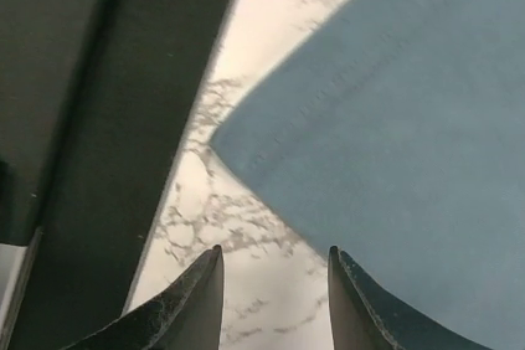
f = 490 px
Estimate the left/right move needed to align the gripper with the cloth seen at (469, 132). In cm, please. Answer: 7.4 right
How far is the cloth from me, looking through this camera? In cm, please. Just the number. Answer: 18.4
